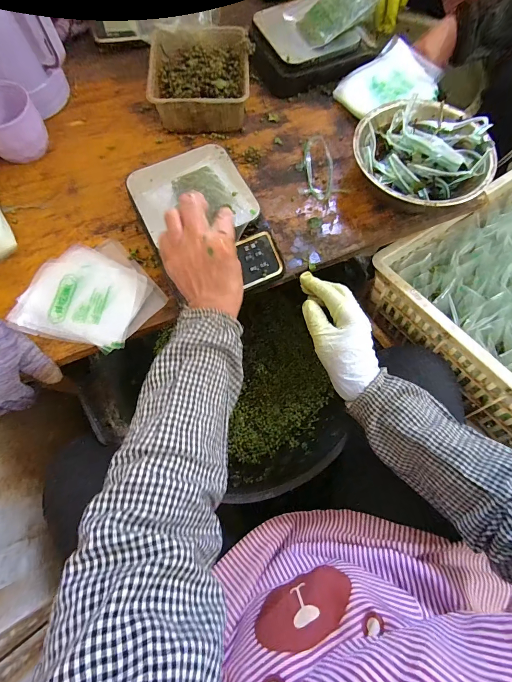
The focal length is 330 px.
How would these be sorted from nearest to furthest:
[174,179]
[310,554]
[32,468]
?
1. [310,554]
2. [174,179]
3. [32,468]

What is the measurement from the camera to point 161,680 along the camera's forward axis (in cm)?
15.7

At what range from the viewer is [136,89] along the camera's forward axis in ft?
1.925

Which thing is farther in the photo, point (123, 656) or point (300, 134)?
point (300, 134)

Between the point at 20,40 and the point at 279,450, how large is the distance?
0.749 metres

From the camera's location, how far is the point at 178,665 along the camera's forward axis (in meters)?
0.166

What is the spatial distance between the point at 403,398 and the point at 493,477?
10.1 centimetres

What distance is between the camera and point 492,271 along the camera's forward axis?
1.799ft

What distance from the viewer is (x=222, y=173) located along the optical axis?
17.44 inches

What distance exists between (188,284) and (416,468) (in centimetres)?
30.1

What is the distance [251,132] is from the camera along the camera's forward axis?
1.801 ft

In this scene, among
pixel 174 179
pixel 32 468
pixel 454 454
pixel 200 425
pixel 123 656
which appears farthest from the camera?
pixel 32 468

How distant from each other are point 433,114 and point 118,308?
0.538 metres

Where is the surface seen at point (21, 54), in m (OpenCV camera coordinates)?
(-0.349, -0.427, 0.492)

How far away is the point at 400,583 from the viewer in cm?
34.8

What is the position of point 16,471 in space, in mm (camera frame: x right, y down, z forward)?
(-345, 189, 478)

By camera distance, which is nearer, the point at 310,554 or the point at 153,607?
the point at 153,607

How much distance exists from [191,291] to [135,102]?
0.462 meters

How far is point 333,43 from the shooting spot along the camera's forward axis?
538mm

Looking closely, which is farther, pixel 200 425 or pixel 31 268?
pixel 31 268

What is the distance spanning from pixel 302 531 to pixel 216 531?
0.641 ft

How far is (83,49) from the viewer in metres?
0.622

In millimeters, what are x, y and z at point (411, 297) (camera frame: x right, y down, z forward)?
(231, -65, 490)
